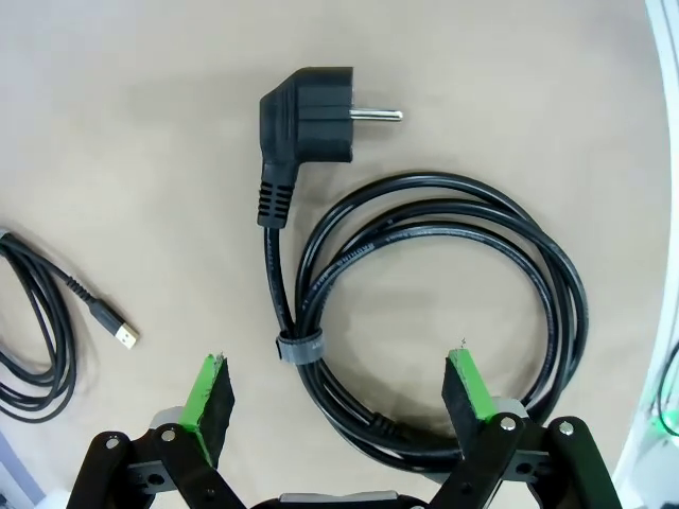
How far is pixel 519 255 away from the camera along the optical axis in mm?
161

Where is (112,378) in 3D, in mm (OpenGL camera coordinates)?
(-150, -77, -216)

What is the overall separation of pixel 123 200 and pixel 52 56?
104mm

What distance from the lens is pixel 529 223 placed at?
0.505ft

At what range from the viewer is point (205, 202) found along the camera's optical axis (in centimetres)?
17.4

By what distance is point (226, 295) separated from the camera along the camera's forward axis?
0.615 feet

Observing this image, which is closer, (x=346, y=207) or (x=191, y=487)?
(x=191, y=487)

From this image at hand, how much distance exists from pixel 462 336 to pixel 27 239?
10.60 inches

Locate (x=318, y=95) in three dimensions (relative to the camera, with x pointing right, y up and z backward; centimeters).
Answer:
(-0.7, 5.8, -12.7)

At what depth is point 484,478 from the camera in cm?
7.4

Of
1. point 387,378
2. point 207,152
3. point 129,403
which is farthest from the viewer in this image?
point 129,403

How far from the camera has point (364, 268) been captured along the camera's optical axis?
0.580 ft

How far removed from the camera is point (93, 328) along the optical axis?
205 millimetres

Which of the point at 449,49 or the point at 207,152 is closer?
the point at 449,49

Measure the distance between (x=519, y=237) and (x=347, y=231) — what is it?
8.0cm

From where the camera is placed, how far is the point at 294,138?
0.13 m

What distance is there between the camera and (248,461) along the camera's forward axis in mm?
226

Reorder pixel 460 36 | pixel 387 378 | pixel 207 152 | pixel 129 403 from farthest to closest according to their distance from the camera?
pixel 129 403
pixel 387 378
pixel 207 152
pixel 460 36

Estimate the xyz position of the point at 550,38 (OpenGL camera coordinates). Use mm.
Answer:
(96, 101, -135)

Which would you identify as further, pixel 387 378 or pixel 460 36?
pixel 387 378

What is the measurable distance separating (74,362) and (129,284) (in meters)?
0.08

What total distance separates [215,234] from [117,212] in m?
0.06

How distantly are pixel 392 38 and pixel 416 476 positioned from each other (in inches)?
9.69
